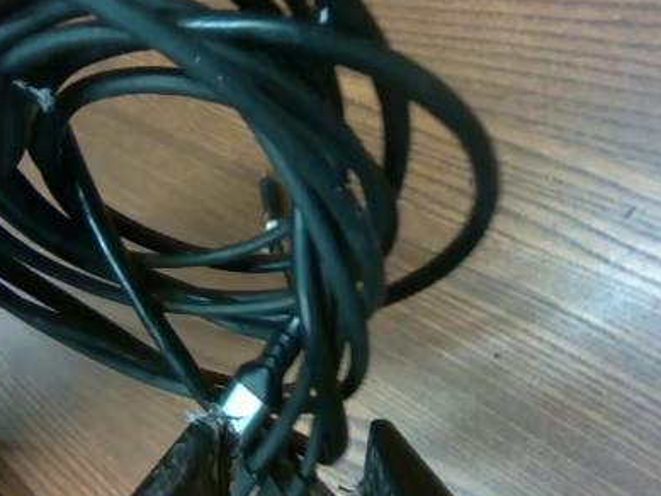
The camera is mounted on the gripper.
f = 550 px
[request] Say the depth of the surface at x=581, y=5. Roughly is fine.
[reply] Close to 0.27 meters.
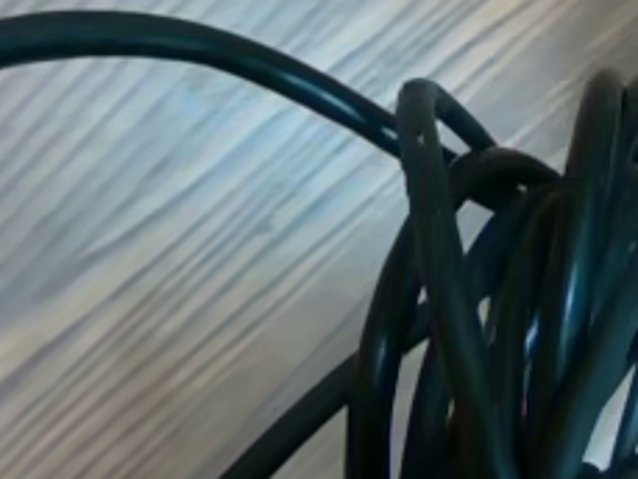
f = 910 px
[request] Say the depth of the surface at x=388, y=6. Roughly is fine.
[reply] Close to 0.32 meters.
